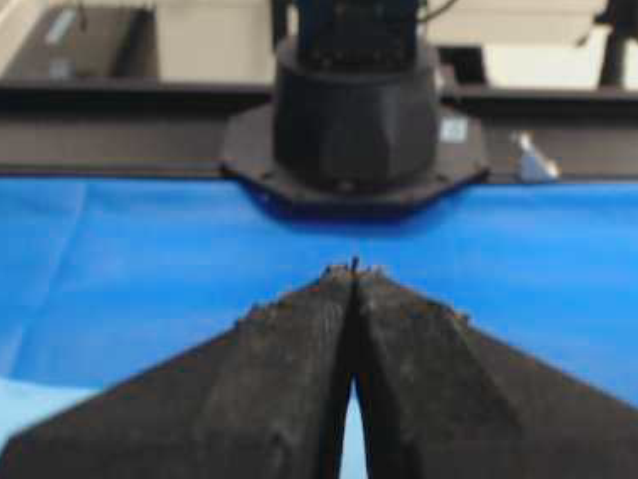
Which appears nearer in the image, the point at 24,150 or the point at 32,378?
the point at 32,378

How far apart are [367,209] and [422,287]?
0.313ft

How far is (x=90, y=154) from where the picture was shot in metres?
0.871

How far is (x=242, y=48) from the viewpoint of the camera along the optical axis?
59.79 inches

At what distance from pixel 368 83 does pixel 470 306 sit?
0.564ft

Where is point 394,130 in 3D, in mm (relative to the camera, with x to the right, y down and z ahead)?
(53, -77, 765)

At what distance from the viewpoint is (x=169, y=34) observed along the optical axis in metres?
1.519

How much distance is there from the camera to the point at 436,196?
776 millimetres

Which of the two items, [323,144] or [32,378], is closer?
[32,378]

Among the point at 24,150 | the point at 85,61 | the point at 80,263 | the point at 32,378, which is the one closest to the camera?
the point at 32,378

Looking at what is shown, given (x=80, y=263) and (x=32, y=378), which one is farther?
(x=80, y=263)

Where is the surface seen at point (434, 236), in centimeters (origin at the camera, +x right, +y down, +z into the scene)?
(8.1, -0.2, 75.6)

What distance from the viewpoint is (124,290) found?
0.697 m

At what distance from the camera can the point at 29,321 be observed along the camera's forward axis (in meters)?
0.667

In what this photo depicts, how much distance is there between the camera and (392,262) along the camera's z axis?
0.727 metres

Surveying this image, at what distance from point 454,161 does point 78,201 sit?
11.13 inches

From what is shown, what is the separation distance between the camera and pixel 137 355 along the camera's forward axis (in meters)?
0.637

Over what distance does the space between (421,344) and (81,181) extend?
732 mm

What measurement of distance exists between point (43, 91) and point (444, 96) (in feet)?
1.154

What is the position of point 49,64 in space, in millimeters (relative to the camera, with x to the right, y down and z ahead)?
(-346, -224, 1385)

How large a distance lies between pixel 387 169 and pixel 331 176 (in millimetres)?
41

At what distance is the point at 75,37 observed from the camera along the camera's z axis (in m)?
1.467

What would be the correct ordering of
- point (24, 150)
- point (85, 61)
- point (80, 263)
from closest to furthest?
point (80, 263) < point (24, 150) < point (85, 61)
